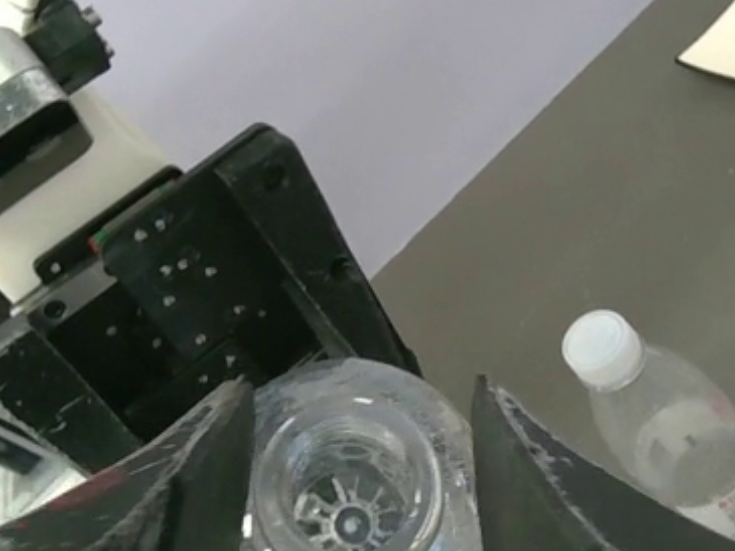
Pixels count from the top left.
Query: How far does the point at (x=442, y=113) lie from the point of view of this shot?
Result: 84.8cm
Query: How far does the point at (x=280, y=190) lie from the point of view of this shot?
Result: 21.9cm
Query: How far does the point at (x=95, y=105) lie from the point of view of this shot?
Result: 20.7cm
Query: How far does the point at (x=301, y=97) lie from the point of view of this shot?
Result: 78.6cm
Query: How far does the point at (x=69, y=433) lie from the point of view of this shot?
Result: 21.0cm
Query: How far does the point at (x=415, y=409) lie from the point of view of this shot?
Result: 15.7cm
